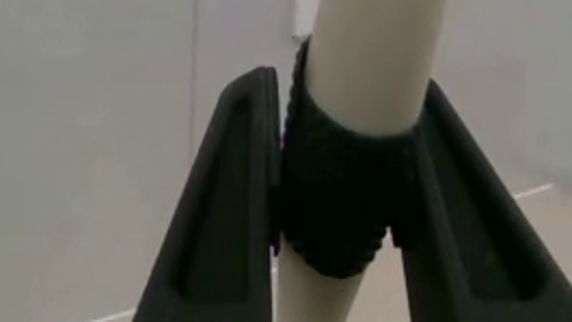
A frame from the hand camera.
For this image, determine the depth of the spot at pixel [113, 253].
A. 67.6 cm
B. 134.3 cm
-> A
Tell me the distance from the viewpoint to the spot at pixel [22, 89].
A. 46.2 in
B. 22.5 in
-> B
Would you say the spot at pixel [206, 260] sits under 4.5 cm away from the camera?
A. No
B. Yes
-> A
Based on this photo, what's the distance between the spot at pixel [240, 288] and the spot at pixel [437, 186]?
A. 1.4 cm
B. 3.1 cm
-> B
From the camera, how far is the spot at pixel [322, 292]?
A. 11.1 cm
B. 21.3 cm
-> A
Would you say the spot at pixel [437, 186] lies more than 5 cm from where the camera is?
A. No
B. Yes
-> B
